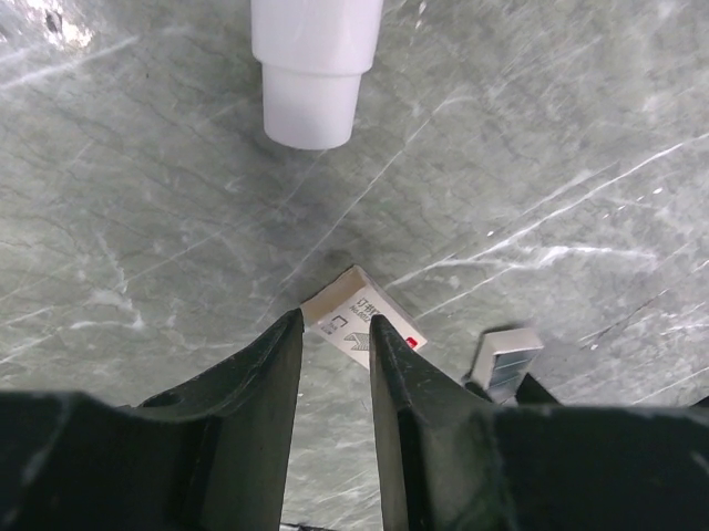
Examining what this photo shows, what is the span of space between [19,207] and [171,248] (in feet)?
0.15

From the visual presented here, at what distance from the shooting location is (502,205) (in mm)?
188

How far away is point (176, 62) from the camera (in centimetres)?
11.7

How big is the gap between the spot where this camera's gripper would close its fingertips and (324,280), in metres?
0.04

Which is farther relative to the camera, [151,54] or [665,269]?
[665,269]

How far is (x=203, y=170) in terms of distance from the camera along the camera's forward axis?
0.14m

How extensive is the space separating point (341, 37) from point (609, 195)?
167 millimetres

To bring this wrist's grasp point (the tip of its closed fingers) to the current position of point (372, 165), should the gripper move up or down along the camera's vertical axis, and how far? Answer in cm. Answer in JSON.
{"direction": "up", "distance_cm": 5.5}

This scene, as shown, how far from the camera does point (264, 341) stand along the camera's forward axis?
11.2 cm

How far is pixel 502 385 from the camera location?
26.3 cm

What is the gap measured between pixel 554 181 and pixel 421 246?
65 millimetres

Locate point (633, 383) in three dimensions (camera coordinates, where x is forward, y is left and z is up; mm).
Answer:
(368, -240, -99)

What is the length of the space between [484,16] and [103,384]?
20.1 centimetres

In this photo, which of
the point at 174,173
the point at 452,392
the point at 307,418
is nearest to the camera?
the point at 452,392

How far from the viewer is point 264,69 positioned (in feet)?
0.35

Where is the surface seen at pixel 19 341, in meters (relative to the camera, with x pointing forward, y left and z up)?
(0.156, 0.122, -0.027)

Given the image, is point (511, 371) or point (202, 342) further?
point (511, 371)

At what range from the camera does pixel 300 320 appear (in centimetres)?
14.3

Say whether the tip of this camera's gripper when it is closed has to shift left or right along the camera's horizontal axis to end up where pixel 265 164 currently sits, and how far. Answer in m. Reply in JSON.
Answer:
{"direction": "left", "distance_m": 0.023}

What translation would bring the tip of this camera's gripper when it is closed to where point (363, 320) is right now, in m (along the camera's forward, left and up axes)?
(0.033, -0.010, -0.004)

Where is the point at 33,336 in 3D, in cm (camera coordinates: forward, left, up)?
(15.7, 11.7, -2.5)

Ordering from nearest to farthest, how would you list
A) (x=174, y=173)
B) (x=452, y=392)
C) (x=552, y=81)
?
(x=452, y=392) < (x=174, y=173) < (x=552, y=81)

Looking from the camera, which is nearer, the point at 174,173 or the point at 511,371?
the point at 174,173

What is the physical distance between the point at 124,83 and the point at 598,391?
0.39 m

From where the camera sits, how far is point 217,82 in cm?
12.3

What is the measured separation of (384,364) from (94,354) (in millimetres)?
133

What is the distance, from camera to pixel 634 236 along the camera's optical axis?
0.23 m
